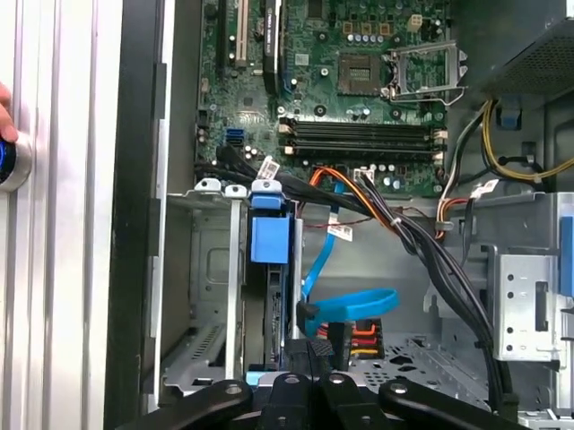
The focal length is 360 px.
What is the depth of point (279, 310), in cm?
21.2
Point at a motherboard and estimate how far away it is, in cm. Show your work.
Position in the image: (311, 84)
Edge pixels: (199, 88), (443, 99)
Size in pixels = sqrt((443 - 199)^2 + (99 - 88)^2) = 244 px
Actual size: about 23.6 cm
Distance from the camera = focal length * actual size / size in pixels = 360 * 23.6 / 244 = 34.8 cm
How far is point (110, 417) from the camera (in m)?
0.19
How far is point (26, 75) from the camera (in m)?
0.37
